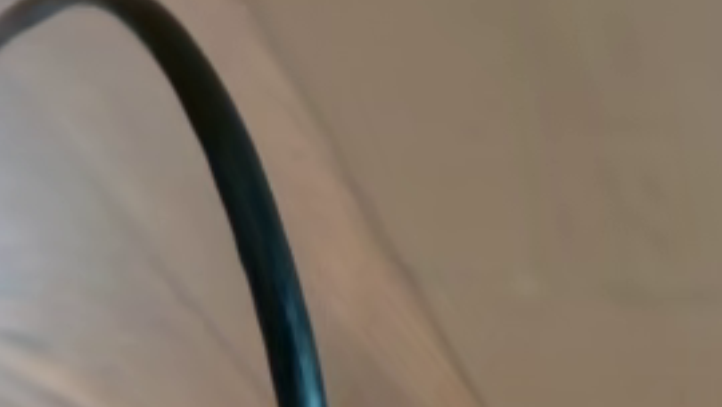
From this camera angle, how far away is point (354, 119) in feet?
2.05

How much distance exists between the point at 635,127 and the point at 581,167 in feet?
0.17

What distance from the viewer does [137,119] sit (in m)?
0.52

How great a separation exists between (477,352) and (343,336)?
156 millimetres

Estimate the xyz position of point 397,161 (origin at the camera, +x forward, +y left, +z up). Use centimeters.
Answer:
(63.5, -2.6, 3.0)

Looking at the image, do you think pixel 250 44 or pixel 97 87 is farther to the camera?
pixel 250 44

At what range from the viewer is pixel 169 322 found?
1.775 feet

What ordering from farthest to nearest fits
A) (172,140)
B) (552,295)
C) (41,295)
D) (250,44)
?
(552,295)
(250,44)
(172,140)
(41,295)

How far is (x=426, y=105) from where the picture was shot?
1.896ft

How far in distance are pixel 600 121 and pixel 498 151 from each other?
7.9 cm

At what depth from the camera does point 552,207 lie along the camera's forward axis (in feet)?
1.92

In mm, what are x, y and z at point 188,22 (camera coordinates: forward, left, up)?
(546, 108, 113)

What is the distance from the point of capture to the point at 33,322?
470 mm

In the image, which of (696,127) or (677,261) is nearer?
(696,127)

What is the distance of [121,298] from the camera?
1.687ft

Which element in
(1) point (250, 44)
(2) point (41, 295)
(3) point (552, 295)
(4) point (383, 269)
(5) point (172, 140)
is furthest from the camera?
(4) point (383, 269)

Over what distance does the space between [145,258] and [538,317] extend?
1.041ft

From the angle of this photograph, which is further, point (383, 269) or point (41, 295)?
point (383, 269)

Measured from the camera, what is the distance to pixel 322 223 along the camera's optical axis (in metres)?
0.65

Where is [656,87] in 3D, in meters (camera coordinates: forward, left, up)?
(0.477, -0.160, 0.063)

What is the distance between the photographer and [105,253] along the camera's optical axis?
1.658 ft

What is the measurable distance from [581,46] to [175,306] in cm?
28.8

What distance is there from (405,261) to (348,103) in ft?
0.54
